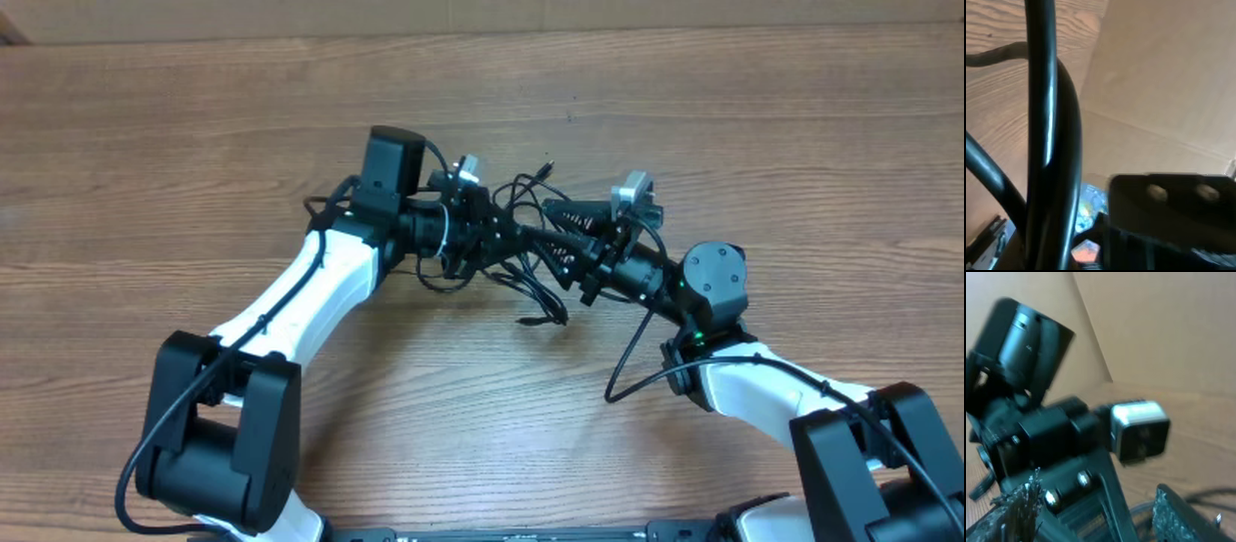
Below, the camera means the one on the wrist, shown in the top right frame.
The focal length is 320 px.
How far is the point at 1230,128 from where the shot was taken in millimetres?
851

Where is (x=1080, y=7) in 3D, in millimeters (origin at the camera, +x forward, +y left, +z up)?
(588, 38, 237)

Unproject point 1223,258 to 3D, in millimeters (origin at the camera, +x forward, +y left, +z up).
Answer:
(97, -34, -35)

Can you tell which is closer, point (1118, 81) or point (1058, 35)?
point (1058, 35)

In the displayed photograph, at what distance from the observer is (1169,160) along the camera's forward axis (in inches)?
35.63

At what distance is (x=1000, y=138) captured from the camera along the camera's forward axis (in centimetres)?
44.2

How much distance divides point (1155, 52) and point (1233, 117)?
24.7cm

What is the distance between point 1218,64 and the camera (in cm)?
80.8

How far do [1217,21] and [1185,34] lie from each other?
0.072m

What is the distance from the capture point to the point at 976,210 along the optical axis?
451mm

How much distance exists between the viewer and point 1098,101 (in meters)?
0.890

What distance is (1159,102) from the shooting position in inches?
33.91

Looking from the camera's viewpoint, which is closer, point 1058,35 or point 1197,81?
point 1058,35

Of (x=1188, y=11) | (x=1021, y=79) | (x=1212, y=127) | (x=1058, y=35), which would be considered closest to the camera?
(x=1021, y=79)

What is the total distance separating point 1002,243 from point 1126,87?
1.671ft

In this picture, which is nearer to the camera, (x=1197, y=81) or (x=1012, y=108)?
(x=1012, y=108)

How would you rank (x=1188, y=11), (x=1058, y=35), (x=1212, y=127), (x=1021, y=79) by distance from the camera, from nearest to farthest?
(x=1021, y=79)
(x=1058, y=35)
(x=1188, y=11)
(x=1212, y=127)

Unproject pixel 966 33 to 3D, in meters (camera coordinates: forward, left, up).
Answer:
(0.275, 0.123, 0.094)

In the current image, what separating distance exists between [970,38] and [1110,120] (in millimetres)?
636

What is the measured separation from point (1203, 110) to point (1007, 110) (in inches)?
22.22

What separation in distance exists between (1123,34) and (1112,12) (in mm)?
62

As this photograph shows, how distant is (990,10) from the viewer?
0.987 ft

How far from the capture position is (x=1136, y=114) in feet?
2.891
